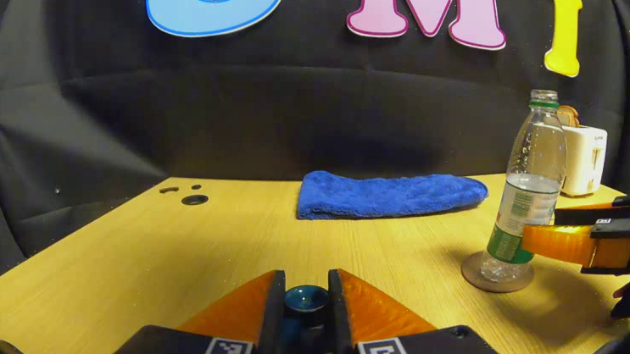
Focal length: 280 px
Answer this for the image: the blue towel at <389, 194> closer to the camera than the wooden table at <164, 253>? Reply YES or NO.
NO
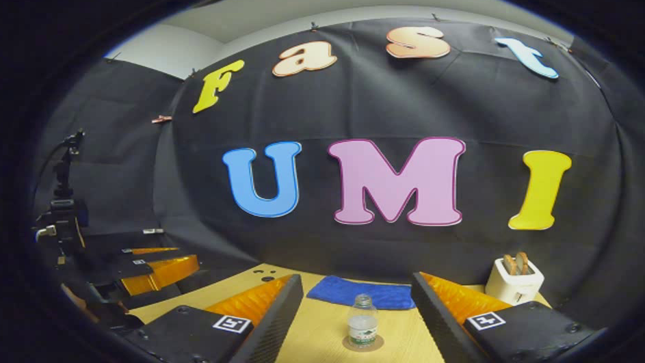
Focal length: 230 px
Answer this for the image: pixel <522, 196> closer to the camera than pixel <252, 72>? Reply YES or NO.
YES
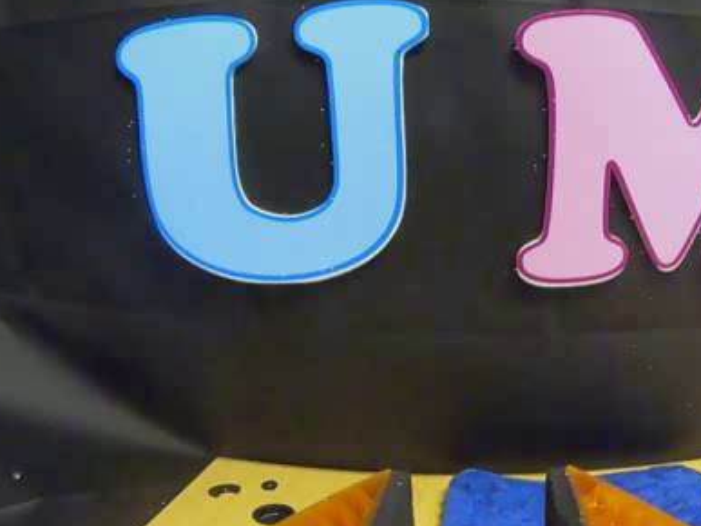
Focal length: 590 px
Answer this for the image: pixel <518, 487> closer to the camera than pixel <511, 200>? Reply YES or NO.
NO
